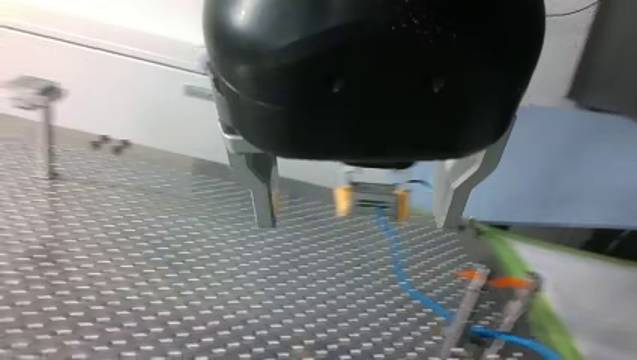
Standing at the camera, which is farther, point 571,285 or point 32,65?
point 32,65

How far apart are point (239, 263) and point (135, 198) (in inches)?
6.38

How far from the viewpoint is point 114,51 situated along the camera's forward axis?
104.2 centimetres

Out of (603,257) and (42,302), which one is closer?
(42,302)

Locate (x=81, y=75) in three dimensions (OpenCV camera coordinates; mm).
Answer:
(-559, -274, 1059)

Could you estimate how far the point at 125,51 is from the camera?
3.423 ft

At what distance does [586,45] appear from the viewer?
119.5 centimetres

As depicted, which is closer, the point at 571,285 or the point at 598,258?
the point at 571,285

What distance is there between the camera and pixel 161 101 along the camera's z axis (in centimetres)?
108.4

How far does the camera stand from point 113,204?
0.503 m

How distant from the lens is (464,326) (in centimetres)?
22.7

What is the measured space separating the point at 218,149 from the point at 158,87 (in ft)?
0.644

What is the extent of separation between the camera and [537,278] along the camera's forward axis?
21.8 centimetres

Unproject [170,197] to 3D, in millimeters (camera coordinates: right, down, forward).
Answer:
(-184, 4, 550)

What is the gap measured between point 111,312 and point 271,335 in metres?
0.126

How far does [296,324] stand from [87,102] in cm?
92.6

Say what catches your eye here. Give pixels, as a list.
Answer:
- clip (472, 275)

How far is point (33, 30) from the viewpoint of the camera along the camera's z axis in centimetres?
102.4
